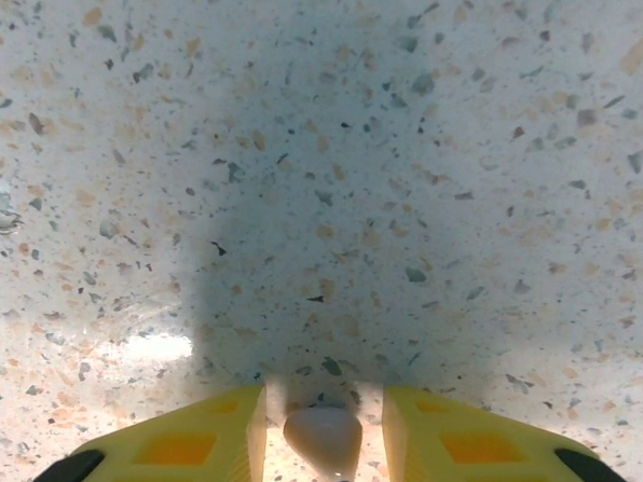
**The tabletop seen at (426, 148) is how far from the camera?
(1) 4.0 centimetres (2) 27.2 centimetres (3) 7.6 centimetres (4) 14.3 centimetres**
(3) 7.6 centimetres

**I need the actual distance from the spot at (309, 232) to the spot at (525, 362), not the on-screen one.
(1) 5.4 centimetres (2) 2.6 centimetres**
(1) 5.4 centimetres

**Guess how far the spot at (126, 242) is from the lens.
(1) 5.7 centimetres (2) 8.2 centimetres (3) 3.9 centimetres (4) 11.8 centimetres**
(2) 8.2 centimetres

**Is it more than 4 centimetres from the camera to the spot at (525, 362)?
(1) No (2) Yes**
(2) Yes

